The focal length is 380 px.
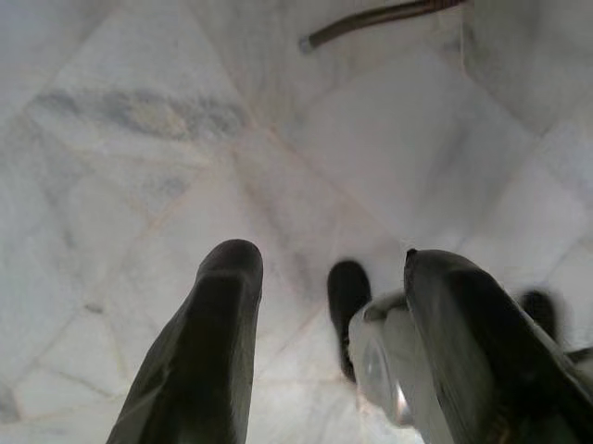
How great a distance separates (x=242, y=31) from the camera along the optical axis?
2.208ft

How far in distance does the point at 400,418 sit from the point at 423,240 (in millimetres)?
387

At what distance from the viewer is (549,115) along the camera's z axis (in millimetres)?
653

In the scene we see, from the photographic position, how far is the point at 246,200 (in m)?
0.660

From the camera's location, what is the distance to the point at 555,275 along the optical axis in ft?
2.088

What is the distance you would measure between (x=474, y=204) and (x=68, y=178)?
2.395 ft

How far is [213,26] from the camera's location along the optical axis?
0.677 m

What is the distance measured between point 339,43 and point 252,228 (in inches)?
14.33

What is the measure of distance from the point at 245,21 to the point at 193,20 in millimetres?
96

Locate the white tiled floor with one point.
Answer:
(139, 157)

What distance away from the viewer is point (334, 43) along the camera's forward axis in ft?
2.177

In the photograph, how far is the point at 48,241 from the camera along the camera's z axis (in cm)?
67.7

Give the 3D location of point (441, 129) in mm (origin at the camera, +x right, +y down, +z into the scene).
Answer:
(251, -160, 653)

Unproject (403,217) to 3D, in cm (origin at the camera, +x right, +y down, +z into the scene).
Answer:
(18.1, -0.4, 64.7)

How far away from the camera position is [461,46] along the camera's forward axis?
65.9 cm
